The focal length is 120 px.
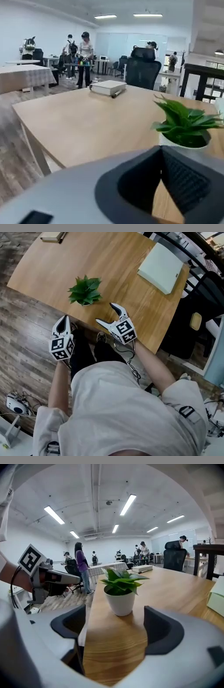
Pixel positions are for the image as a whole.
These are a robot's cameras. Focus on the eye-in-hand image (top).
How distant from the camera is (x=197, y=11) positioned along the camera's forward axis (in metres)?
1.237

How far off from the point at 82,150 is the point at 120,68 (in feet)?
18.744

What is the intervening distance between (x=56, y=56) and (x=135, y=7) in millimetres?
4311

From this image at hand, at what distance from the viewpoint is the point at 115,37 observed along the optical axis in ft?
17.420

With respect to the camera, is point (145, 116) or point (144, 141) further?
point (145, 116)

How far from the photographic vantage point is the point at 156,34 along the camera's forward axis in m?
4.296

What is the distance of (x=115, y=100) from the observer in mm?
630

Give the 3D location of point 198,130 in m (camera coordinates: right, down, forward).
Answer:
(0.146, 0.040, 0.167)

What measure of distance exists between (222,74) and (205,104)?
0.290 m

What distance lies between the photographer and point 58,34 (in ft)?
15.430

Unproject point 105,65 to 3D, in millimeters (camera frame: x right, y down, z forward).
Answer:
(-412, -2348, 5892)

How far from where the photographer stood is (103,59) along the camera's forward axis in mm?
5855

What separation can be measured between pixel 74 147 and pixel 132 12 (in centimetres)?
638.9

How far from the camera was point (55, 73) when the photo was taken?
3.547m

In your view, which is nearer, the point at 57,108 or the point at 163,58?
the point at 57,108

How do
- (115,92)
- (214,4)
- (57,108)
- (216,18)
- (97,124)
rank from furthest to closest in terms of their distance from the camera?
1. (216,18)
2. (214,4)
3. (115,92)
4. (57,108)
5. (97,124)

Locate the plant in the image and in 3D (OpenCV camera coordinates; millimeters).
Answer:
(186,122), at (124, 23, 173)

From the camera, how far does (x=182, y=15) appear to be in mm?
3279
